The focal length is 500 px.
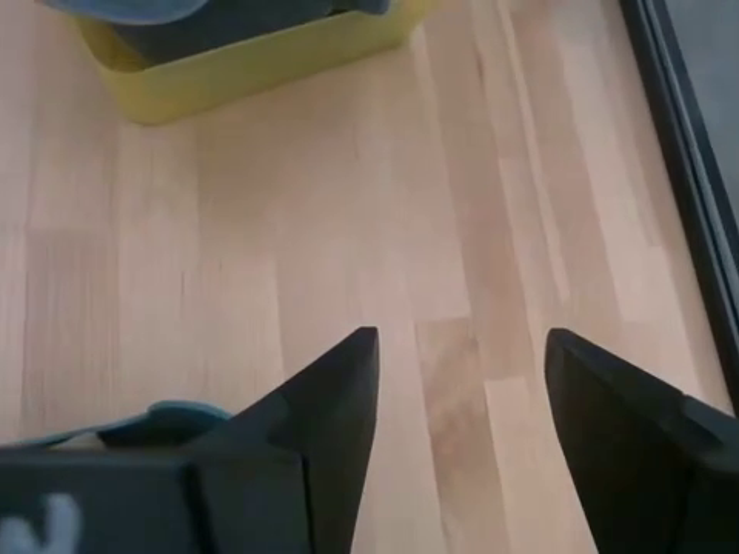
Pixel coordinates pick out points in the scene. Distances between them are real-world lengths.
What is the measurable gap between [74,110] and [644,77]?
52.3 cm

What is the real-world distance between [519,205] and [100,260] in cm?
31.5

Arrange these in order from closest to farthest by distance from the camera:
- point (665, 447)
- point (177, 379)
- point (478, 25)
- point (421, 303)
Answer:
point (665, 447)
point (177, 379)
point (421, 303)
point (478, 25)

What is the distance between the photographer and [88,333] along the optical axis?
1.023 feet

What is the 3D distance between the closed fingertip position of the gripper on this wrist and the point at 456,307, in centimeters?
27.6

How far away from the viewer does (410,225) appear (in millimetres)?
389

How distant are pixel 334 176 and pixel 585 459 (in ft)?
1.069

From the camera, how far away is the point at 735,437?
5.8 cm

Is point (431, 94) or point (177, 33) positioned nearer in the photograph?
point (177, 33)

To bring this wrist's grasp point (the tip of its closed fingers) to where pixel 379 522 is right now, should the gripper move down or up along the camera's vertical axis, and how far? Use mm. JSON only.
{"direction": "down", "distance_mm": 140}

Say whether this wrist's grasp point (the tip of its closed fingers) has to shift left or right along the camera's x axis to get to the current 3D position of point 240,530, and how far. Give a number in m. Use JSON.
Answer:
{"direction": "left", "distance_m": 0.031}

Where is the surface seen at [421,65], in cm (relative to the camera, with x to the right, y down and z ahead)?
(4.6, -18.6, 43.5)

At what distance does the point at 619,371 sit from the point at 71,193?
0.348 m

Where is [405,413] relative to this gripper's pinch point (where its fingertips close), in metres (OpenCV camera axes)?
(0.005, 0.076, 0.239)

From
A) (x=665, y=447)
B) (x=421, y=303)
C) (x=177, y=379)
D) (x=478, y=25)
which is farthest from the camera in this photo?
(x=478, y=25)

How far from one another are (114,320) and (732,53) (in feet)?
8.786

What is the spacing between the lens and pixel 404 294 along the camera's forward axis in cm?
37.2

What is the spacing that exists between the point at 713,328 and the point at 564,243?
6.71 inches

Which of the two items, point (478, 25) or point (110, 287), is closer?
point (110, 287)

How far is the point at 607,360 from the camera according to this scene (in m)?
0.084

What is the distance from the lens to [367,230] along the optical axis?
378 mm

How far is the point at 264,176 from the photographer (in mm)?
369

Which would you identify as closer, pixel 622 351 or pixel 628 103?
pixel 622 351

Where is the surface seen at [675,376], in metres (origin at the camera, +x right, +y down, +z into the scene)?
(0.267, 0.087, 0.413)

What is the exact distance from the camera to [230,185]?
0.361m

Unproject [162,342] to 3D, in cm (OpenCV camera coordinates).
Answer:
(-12.7, 4.0, 32.1)

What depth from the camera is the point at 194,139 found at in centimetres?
36.4
